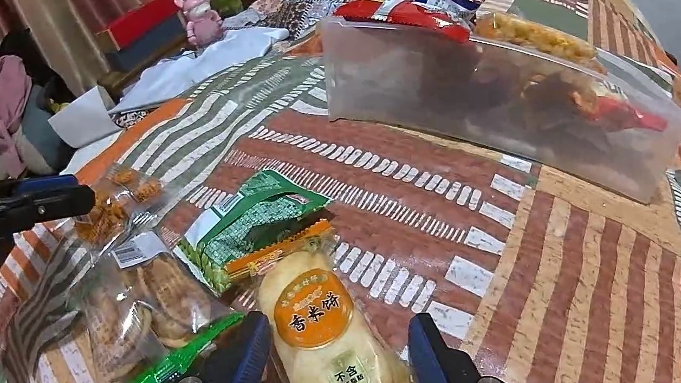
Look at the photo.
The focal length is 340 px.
Between the pink toy at pixel (203, 21) and the red snack packet at pixel (395, 11), the one more in the foreground is the red snack packet.
Measured point to point, the green snack packet at pixel (269, 209) and the orange label at pixel (314, 307) are seven centimetres apart.
In reality, the orange label is three centimetres wide.
In this photo, of the green snack packet at pixel (269, 209) and the orange label, the one closer to the camera is the orange label.
